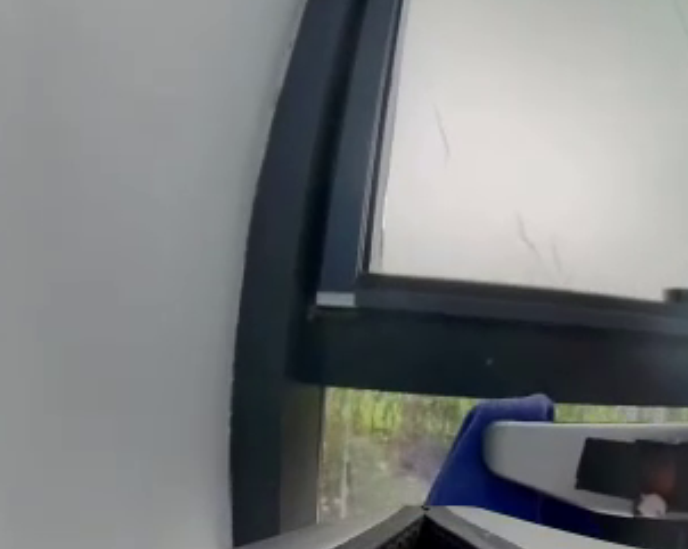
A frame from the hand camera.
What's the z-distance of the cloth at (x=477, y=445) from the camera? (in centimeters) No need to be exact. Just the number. 14
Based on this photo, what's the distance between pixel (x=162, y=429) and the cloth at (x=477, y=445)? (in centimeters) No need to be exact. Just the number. 18
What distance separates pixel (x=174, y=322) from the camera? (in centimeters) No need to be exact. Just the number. 21
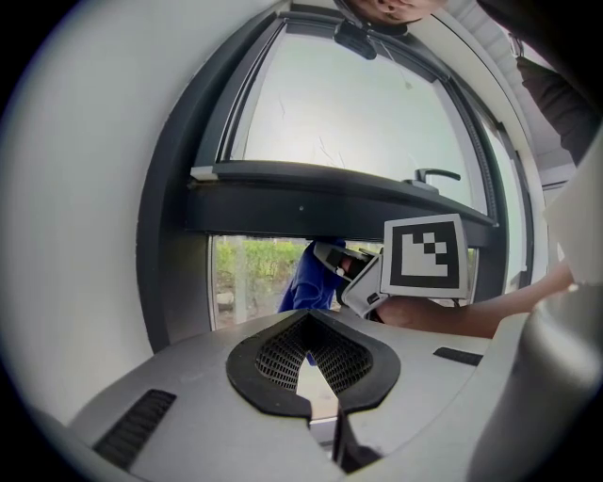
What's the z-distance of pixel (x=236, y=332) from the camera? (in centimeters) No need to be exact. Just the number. 7
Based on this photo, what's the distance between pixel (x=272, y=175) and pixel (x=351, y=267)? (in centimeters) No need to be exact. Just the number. 15
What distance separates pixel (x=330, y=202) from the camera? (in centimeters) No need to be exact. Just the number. 19
